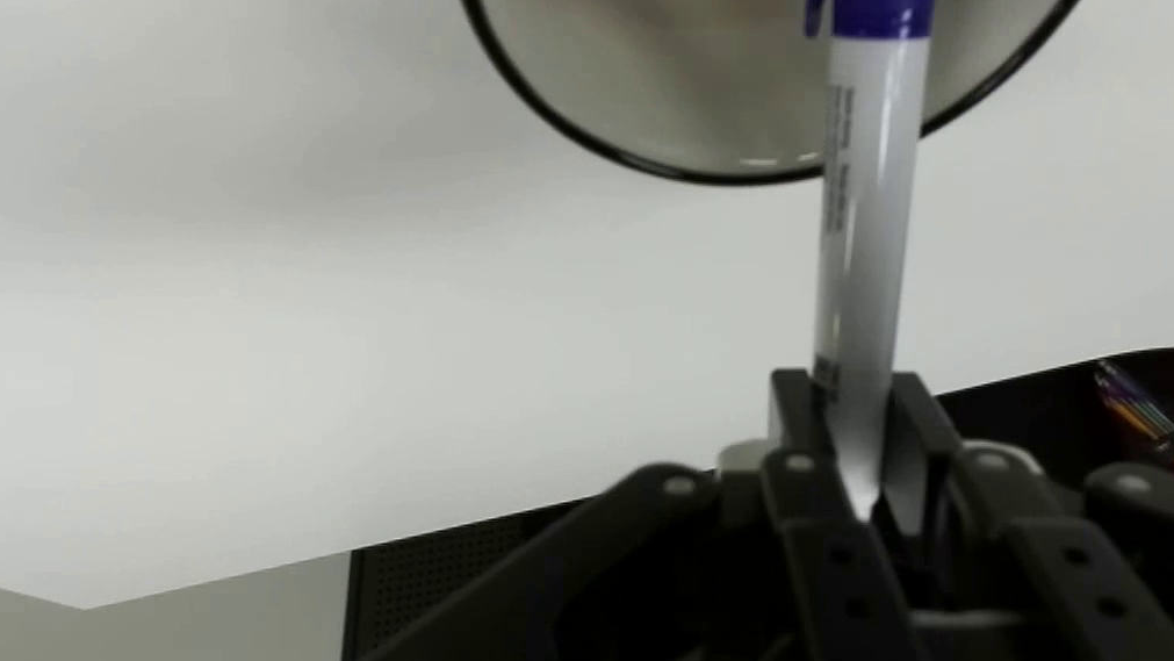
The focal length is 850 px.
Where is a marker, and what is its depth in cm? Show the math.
Location: (861, 308)
Opposite edges: (824, 205), (908, 213)
Size in the image = √((908 - 824)² + (213 - 205)²) = 84 px
Actual size ≈ 1.4 cm
Distance = focal length × actual size / size in the image = 850 × 1.4 / 84 = 14.2 cm
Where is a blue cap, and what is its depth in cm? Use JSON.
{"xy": [881, 2], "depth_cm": 12.7}
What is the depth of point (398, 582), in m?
0.814
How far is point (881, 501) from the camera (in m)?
0.161
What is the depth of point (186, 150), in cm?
24.8
